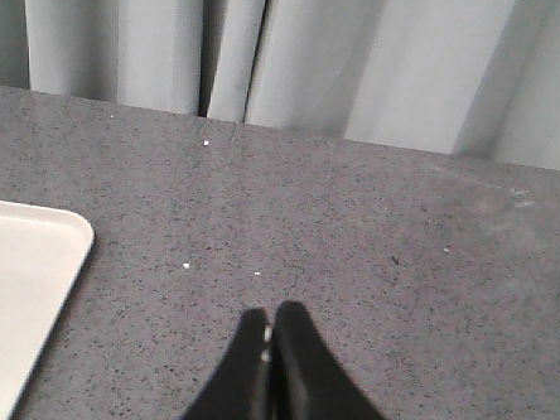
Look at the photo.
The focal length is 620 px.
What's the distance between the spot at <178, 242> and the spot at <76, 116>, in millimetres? 223 millimetres
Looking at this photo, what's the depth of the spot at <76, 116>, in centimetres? 65.4 centimetres
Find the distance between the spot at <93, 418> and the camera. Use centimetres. 39.2 centimetres
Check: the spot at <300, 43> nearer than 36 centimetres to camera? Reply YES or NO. NO
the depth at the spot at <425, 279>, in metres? 0.533 metres
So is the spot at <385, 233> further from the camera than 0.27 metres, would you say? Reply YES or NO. YES
